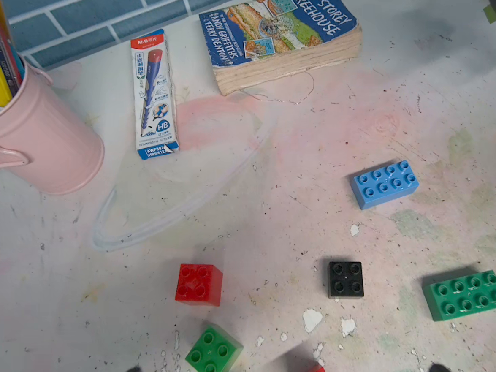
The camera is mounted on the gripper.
Question: Would a coin placed midway between the red brick at (197,290) and the green brick at (459,297) be on the left of the green brick at (459,297) in the photo?
Options: yes | no
Answer: yes

Question: To start with the leftmost of the two items in the image, which should the arm pick up, the green brick at (459,297) or the red brick at (197,290)?
Options: the green brick | the red brick
Answer: the red brick

